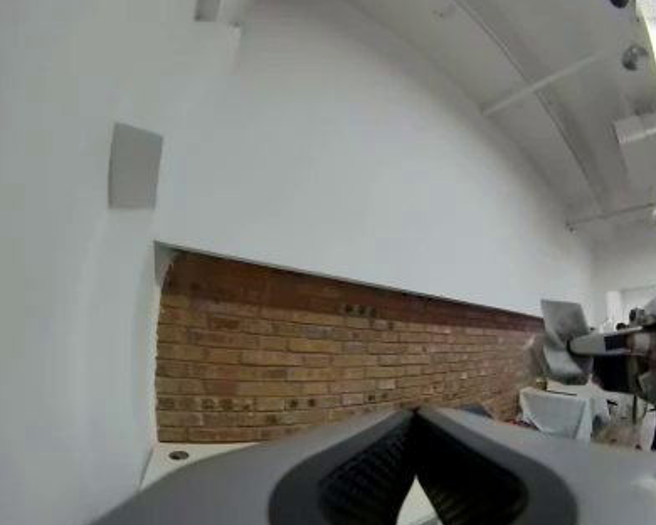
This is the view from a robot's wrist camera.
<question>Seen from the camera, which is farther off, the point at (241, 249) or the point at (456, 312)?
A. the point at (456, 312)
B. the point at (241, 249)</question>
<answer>A. the point at (456, 312)</answer>
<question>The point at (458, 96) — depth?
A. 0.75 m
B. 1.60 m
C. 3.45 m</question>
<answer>B. 1.60 m</answer>
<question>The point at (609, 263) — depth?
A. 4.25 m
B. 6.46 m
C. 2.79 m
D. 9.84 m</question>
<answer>C. 2.79 m</answer>
